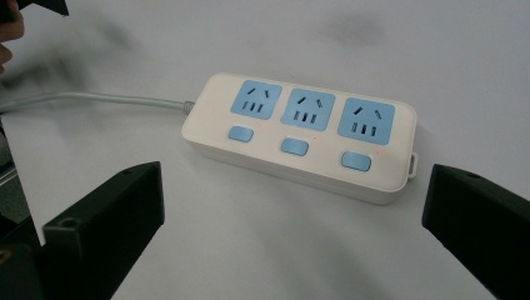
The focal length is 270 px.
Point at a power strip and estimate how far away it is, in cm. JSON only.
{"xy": [326, 139], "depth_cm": 18.7}
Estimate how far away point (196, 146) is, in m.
0.215
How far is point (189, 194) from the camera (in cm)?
21.9
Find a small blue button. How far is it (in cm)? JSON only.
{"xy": [295, 146], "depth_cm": 18.9}
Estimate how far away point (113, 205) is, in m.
0.066
